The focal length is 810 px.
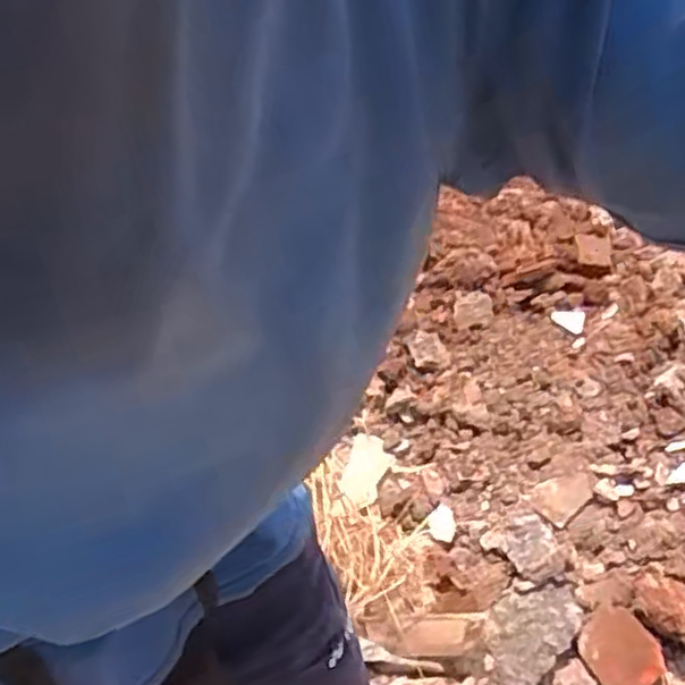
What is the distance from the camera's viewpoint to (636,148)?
26.8 cm

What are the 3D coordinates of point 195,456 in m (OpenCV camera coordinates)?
(-0.057, 0.046, 0.328)

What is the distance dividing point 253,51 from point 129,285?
0.233 ft

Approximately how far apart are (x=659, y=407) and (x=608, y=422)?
0.352 ft

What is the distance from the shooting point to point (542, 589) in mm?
1277

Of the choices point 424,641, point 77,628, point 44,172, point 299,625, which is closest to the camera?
point 44,172

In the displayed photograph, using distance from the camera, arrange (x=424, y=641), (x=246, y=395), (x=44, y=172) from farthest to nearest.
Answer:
(x=424, y=641) > (x=246, y=395) > (x=44, y=172)

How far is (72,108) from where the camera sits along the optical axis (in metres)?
0.190

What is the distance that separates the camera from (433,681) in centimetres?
109.7

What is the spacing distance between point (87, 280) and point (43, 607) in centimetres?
20.8

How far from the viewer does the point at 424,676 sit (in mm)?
1063

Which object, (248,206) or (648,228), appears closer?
(248,206)

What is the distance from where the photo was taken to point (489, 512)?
142.7 centimetres

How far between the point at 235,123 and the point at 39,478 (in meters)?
0.149

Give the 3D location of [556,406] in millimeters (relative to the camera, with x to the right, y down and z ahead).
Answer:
(419, 126, 1538)

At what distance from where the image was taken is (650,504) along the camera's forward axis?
4.517ft

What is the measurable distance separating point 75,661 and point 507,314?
4.557 feet

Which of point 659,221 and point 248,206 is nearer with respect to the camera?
point 248,206

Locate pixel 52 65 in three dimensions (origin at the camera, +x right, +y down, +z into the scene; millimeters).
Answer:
(-58, -56, 182)

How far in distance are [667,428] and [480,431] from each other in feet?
1.189

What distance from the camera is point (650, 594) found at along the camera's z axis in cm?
119.9

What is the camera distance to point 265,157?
23.8cm

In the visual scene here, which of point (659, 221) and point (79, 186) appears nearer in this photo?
point (79, 186)
